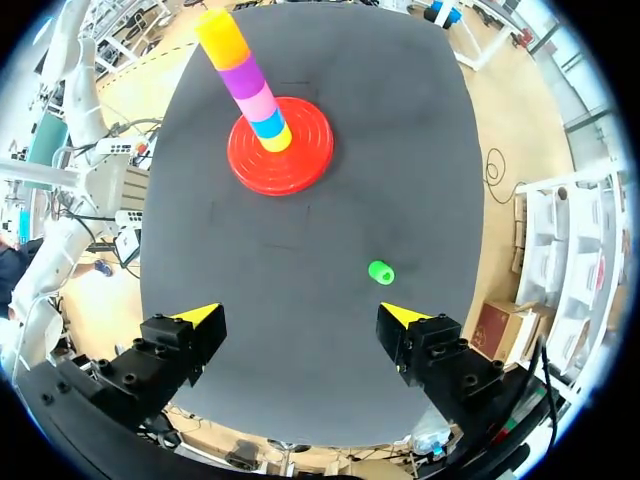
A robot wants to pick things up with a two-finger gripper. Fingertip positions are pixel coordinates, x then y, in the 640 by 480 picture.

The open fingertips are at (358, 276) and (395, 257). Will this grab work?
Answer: Yes

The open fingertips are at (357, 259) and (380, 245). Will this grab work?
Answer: No

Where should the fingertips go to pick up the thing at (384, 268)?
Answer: [[369, 282], [390, 258]]

